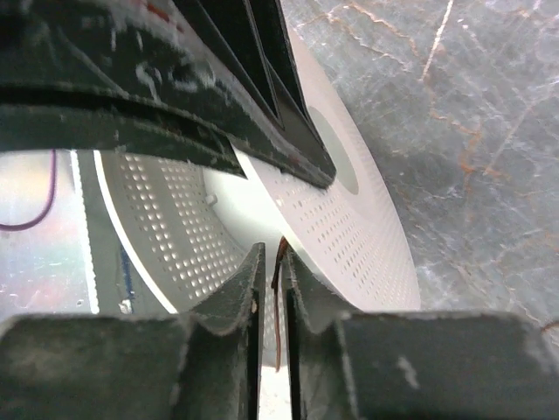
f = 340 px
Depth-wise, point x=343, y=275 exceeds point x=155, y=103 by 4.9 centimeters.
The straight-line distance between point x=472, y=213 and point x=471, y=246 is 2.4 centimeters.
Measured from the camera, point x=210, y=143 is 9.5 centimeters away.
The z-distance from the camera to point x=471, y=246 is 24.6 centimeters.
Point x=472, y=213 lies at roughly 24.8 centimeters from the camera.
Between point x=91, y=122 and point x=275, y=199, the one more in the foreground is point x=91, y=122.
